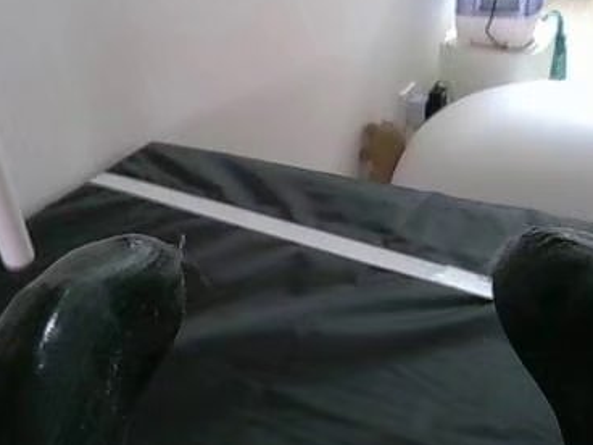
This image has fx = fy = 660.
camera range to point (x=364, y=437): 42.0 centimetres
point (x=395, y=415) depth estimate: 43.5 centimetres
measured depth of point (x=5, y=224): 56.7 centimetres
